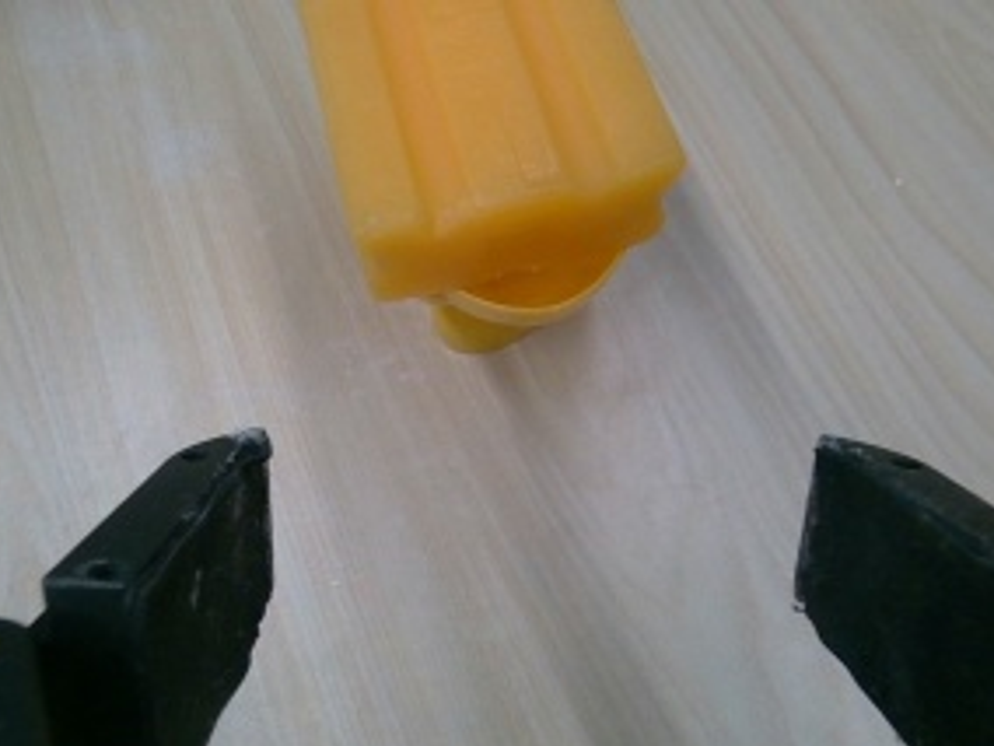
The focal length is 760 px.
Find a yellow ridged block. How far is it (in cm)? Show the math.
Pixel: (502, 131)
Opposite edges: (340, 188), (664, 114)
Apparent size = sqrt((664 - 340)^2 + (188 - 114)^2) = 332 px
True size ≈ 6.9 cm
Depth = focal length * true size / apparent size = 760 * 6.9 / 332 = 15.8 cm
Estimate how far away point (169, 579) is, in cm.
6.9
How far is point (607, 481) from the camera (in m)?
0.219
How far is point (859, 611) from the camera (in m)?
0.087
